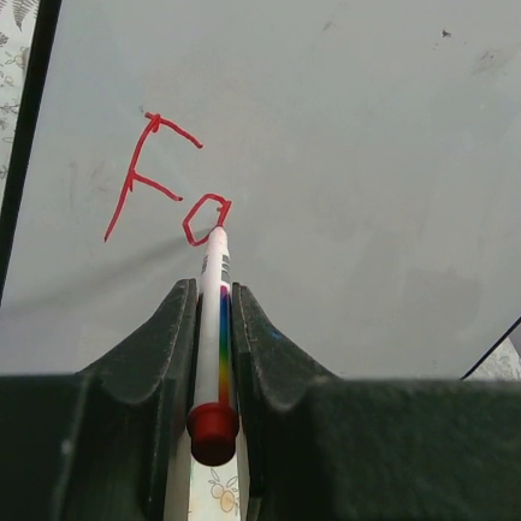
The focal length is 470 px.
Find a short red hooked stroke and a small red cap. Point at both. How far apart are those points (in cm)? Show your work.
Short red hooked stroke: pixel (154, 120), depth ≈ 16.8 cm
Small red cap: pixel (213, 421), depth ≈ 8.7 cm
Gap across the image ≈ 7.9 cm
Depth gap = 16.8 - 8.7 = 8.1 cm
Distance = √(gap across the image² + depth gap²) = √(7.9² + 8.1²) = 11.3 cm
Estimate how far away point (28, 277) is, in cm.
18.9
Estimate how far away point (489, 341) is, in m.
0.401
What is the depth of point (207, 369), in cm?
10.3
